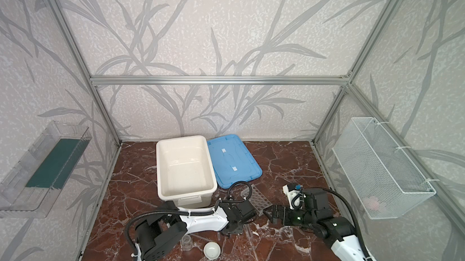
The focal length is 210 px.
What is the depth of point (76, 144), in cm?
71.2
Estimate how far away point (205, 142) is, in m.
1.000
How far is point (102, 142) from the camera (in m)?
1.129
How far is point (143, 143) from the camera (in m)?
1.254
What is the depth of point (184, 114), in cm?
114.7
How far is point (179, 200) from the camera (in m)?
0.827
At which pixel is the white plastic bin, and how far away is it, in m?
(186, 177), 1.066 m
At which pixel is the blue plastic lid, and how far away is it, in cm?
(233, 163), 112.0 cm
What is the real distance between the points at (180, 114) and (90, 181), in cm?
56.3
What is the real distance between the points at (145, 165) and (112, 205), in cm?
26.1
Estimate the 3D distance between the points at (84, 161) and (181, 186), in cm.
46.4
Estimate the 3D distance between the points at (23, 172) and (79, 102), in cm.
40.5
